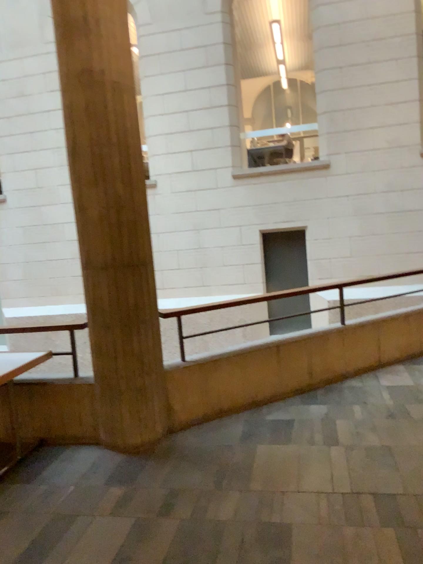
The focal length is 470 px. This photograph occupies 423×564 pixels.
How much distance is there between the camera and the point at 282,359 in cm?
434

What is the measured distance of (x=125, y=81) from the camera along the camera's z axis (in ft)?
10.8

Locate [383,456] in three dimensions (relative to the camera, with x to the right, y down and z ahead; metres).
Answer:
(1.12, 1.15, 3.06)

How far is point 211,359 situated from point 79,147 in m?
1.97

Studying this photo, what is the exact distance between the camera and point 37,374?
385 cm

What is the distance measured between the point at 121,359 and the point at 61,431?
0.90 m

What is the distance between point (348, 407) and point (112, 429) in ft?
6.31

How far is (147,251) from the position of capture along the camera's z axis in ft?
11.6

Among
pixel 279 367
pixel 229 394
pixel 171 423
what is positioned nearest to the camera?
pixel 171 423

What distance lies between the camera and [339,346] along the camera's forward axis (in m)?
4.66

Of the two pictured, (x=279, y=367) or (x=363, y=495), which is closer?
(x=363, y=495)

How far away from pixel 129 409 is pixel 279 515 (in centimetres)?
140

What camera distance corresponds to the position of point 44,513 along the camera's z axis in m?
2.73

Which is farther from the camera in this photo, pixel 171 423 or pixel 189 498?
pixel 171 423

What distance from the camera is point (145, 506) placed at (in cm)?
271

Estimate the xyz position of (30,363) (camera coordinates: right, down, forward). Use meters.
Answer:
(-1.45, 0.66, 3.72)

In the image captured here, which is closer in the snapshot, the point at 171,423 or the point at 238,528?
the point at 238,528

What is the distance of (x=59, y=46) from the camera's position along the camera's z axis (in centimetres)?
326

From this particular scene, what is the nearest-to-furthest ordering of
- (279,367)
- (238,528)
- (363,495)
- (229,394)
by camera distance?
(238,528) → (363,495) → (229,394) → (279,367)

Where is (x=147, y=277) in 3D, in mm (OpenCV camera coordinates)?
(-488, -21, 3516)

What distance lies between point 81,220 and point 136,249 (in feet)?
1.45

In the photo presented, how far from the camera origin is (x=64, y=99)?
3.29m

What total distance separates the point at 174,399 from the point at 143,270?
1.10 metres
